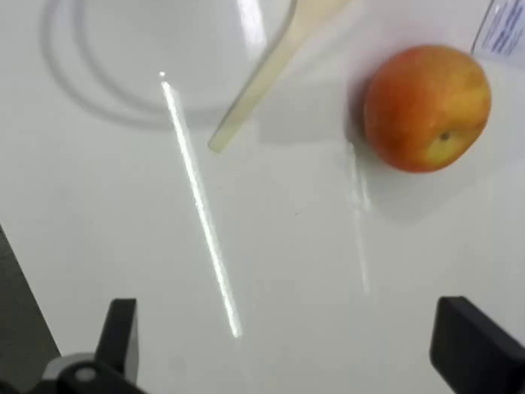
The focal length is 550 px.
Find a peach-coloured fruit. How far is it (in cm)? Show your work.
Position in the image: (426, 108)
Opposite edges: (381, 63), (467, 149)
Apparent size = √((467 − 381)² + (149 − 63)²) = 122 px
True size ≈ 7.6 cm
Distance = focal length × true size ÷ apparent size = 550 × 7.6 ÷ 122 = 34.3 cm
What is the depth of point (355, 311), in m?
0.461
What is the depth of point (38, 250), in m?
0.387
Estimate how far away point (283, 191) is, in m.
0.398
